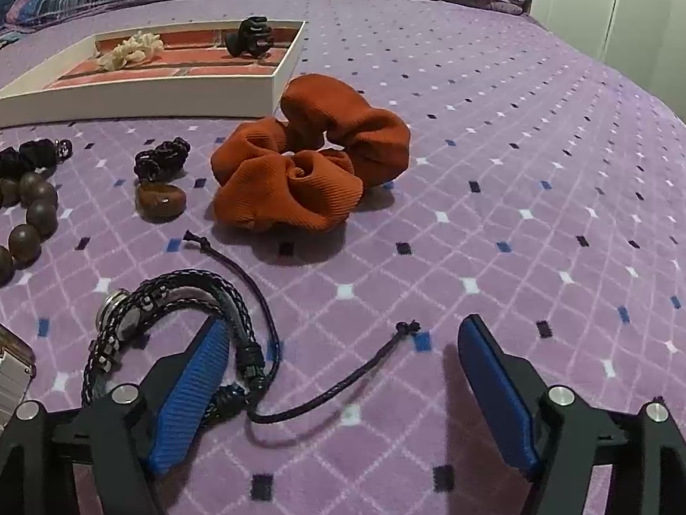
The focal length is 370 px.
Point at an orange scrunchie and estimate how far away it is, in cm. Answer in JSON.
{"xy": [308, 189], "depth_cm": 14.1}
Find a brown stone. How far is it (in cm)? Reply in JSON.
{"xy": [159, 200], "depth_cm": 16.5}
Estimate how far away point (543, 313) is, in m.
0.134
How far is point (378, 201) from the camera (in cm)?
18.9
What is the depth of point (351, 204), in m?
0.145
